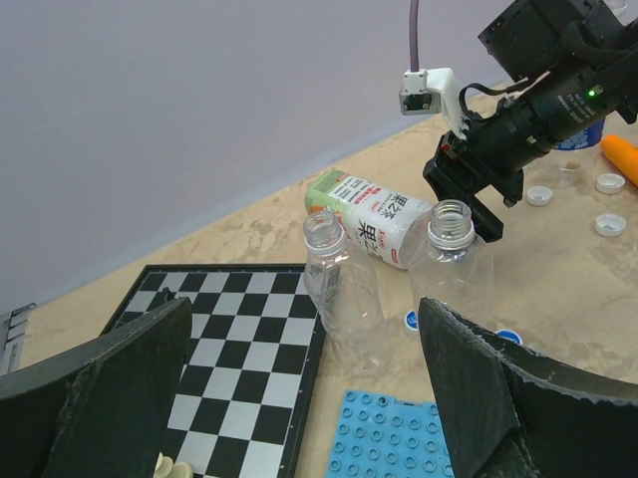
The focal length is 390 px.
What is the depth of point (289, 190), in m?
0.693
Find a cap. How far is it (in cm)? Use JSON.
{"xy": [610, 224], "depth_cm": 47.4}
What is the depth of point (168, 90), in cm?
56.7
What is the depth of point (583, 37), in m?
0.281
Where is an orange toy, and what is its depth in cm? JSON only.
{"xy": [619, 149], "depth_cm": 53.0}
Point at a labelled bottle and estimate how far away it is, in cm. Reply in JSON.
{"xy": [340, 278], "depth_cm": 30.0}
